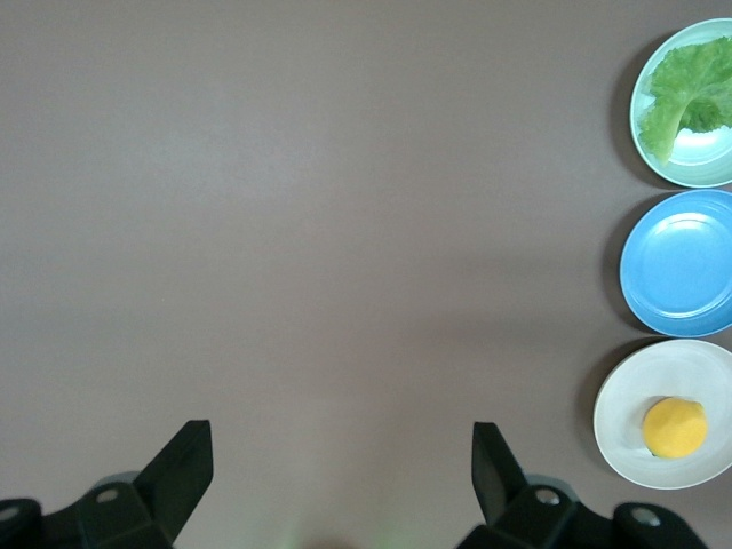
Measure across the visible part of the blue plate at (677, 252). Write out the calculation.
Real size ~ 19.1 cm
Opposite edges: (675, 195), (675, 335)
Apparent size = 335 - 195 = 140 px
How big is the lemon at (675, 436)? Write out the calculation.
Real size ~ 8.0 cm
Opposite edges: (675, 398), (675, 458)
Apparent size = 458 - 398 = 60 px
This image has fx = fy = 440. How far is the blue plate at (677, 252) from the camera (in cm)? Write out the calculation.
Distance = focal length * real size / apparent size = 440 * 19.1 / 140 = 60.0 cm
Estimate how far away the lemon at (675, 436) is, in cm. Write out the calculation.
Distance = focal length * real size / apparent size = 440 * 8.0 / 60 = 58.7 cm
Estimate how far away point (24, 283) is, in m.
0.626
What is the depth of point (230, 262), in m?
0.616
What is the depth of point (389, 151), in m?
0.583
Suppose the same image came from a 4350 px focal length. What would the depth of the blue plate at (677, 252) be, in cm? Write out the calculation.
Distance = focal length * real size / apparent size = 4350 * 19.1 / 140 = 593.5 cm
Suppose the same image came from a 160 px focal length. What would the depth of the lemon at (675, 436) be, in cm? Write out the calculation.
Distance = focal length * real size / apparent size = 160 * 8.0 / 60 = 21.3 cm
